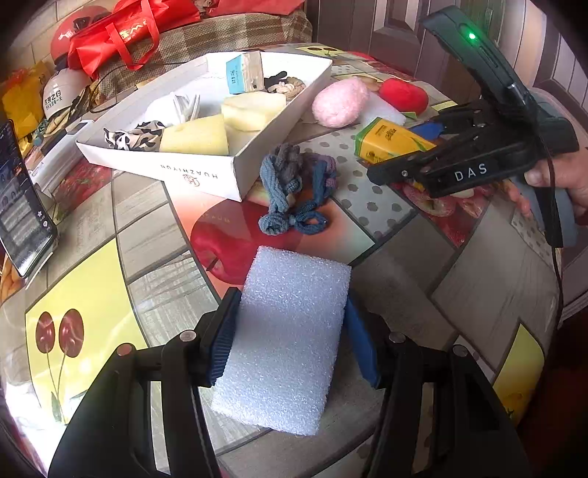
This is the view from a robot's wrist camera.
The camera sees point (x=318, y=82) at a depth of 0.225m.
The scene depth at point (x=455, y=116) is 0.142m.
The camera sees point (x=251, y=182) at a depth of 0.164m.
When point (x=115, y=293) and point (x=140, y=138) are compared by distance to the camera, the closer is point (x=115, y=293).
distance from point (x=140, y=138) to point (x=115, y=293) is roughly 0.137m
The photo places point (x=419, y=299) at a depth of 0.125m.
